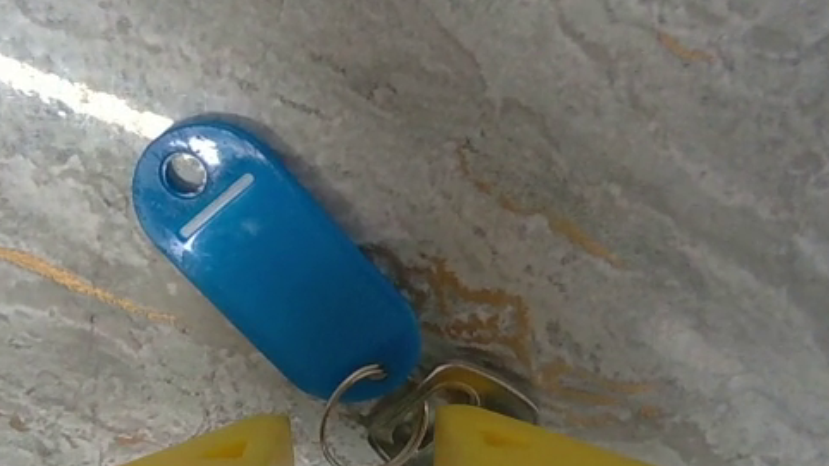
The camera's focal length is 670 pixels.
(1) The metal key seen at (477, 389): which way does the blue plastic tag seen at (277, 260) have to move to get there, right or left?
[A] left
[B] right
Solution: [B] right
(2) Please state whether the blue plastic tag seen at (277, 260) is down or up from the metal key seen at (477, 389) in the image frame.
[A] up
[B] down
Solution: [A] up
